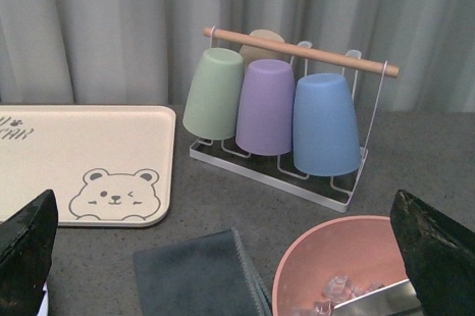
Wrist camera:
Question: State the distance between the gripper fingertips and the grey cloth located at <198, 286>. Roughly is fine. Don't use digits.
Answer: thirty-four centimetres

